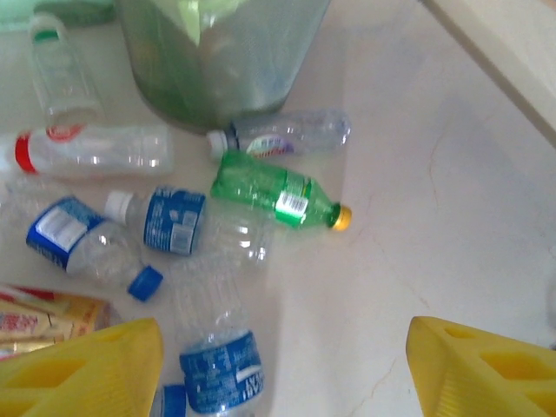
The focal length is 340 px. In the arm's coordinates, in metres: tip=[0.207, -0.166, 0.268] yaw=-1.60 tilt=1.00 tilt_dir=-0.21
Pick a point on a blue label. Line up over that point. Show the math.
Blue label: pixel (224, 377)
Going straight down, the gripper lands at: (218, 379)
Offset right in the picture ~ 0.004 m
Offset up in the picture ~ 0.002 m
Picture right, in the arm's axes = (cos(yaw), sin(yaw)) = (cos(-1.60), sin(-1.60)) = (-0.029, -1.000)
Picture up, in the arm's axes = (-sin(yaw), cos(yaw)) = (1.000, -0.029)
Move = offset right * picture right + offset up * picture up = 0.004 * (-0.029, -1.000) + 0.002 * (1.000, -0.029) = (0.002, -0.004) m
Goal = tip + move = (0.207, -0.166) + (0.002, -0.004) = (0.209, -0.170) m
Distance to move = sqrt(0.002**2 + (-0.004)**2) = 0.004 m
Lined up before the move (within 0.02 m)? 0.004 < 0.02, so yes
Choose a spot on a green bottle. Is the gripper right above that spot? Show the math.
Green bottle: pixel (246, 180)
Going straight down, the gripper lands at: (218, 379)
Offset right in the picture ~ 0.015 m
Offset up in the picture ~ 0.187 m
Picture right, in the arm's axes = (cos(yaw), sin(yaw)) = (cos(-1.60), sin(-1.60)) = (-0.029, -1.000)
Picture up, in the arm's axes = (-sin(yaw), cos(yaw)) = (1.000, -0.029)
Move = offset right * picture right + offset up * picture up = 0.015 * (-0.029, -1.000) + 0.187 * (1.000, -0.029) = (0.187, -0.020) m
Goal = tip + move = (0.207, -0.166) + (0.187, -0.020) = (0.394, -0.186) m
Distance to move = sqrt(0.187**2 + (-0.020)**2) = 0.188 m
Lined up (within 0.02 m)? 0.188 >= 0.02, so no
